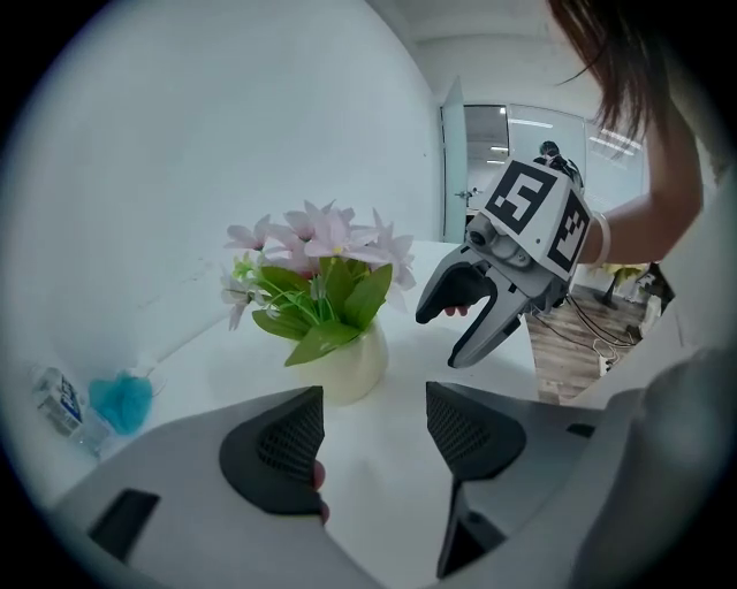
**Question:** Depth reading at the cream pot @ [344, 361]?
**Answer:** 6.3 in

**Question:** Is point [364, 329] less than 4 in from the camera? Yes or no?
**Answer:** no

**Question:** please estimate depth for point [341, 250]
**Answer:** 4.5 in

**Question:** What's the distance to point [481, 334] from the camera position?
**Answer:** 4.8 in

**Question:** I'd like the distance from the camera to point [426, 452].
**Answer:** 5.0 in

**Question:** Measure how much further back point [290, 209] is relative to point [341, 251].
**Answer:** 14.3 in

